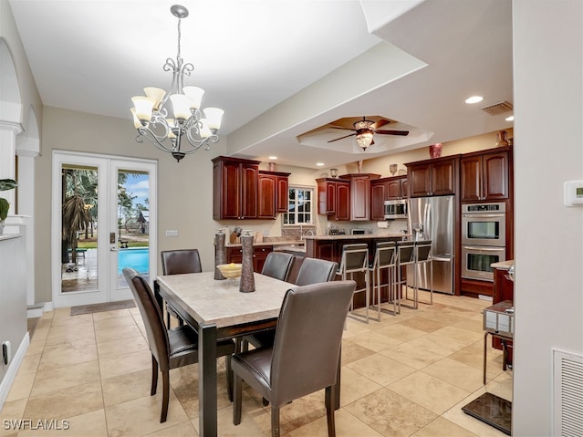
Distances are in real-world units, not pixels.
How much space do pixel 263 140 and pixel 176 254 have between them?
2.18m

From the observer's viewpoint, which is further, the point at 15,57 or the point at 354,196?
the point at 354,196

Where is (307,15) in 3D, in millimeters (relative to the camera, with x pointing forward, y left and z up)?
(2390, -122, 1609)

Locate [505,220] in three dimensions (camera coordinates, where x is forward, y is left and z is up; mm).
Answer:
(4690, -3318, -28)

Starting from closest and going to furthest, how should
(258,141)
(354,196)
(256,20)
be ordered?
(256,20), (258,141), (354,196)

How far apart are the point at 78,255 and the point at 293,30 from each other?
441cm

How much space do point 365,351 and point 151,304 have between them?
6.99 ft

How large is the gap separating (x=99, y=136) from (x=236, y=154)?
7.01 feet

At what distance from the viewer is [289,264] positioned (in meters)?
2.90

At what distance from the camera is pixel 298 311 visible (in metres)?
1.43

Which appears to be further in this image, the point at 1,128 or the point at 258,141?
the point at 258,141

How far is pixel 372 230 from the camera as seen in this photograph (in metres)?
7.43

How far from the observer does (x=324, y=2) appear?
2.25 meters

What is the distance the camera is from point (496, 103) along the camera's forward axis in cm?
316

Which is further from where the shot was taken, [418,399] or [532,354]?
[418,399]

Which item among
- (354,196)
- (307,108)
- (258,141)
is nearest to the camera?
(307,108)

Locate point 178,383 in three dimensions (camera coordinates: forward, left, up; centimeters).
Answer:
(240, 90, -131)

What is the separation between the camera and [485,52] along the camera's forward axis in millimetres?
2249

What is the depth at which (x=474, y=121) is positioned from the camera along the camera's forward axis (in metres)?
3.73

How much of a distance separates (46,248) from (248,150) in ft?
10.8

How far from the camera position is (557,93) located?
1.33 m

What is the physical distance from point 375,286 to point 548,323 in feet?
10.9

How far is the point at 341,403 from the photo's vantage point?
2.12 m
